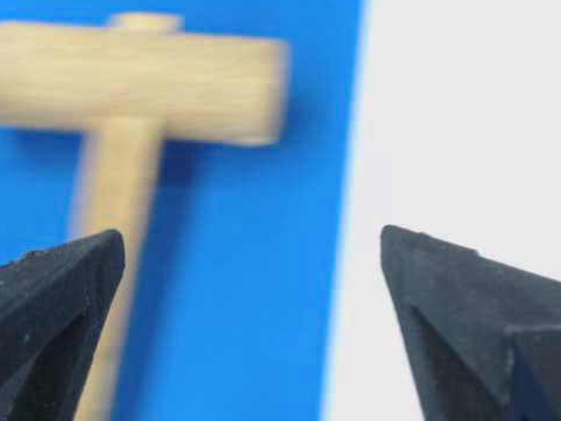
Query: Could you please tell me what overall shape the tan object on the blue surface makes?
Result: A T shape
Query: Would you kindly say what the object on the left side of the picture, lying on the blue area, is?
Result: A mallet or hammer
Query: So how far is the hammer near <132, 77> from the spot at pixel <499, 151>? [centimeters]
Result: The real-world distance between the hammer near <132, 77> and the spot at pixel <499, 151> is approximately 15.2 cm.
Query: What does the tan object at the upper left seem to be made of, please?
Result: Wood
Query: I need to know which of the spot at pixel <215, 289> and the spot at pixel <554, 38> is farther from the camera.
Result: Seen from the camera, of the spot at pixel <215, 289> and the spot at pixel <554, 38> the further one is the spot at pixel <554, 38>.
